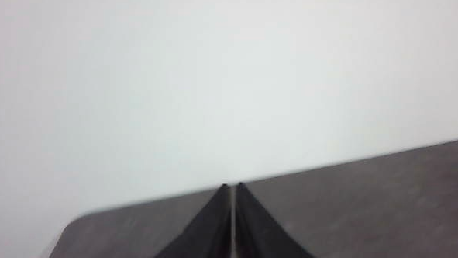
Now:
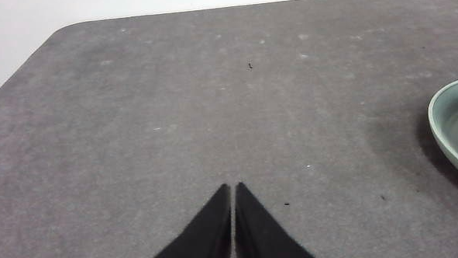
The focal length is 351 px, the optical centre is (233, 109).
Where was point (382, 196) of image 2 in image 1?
out of view
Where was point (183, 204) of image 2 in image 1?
out of view
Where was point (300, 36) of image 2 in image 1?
hidden
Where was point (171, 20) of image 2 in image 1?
[165, 210]
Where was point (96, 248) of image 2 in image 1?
out of view
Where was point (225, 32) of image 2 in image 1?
hidden
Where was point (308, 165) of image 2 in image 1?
out of view
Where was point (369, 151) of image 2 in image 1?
out of view
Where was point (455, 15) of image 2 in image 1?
[407, 197]
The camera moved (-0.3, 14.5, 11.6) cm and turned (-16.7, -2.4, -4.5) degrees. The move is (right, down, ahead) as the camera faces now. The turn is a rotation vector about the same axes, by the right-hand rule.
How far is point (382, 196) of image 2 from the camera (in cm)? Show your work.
Same point in image 1: out of view, so can't triangulate
Depth by eye ≈ 26.9 cm
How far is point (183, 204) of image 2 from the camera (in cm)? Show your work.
Same point in image 1: out of view, so can't triangulate
Depth by eye ≈ 27.7 cm
